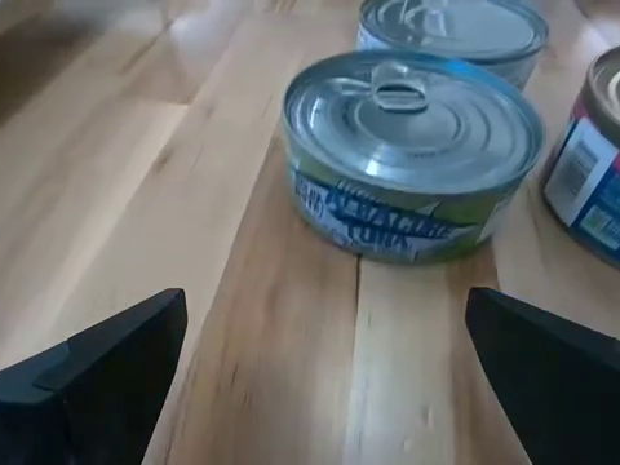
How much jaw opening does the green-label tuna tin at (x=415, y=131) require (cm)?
Roughly 7.4 cm.
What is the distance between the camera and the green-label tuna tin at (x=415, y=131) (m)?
It's about 0.130 m away.
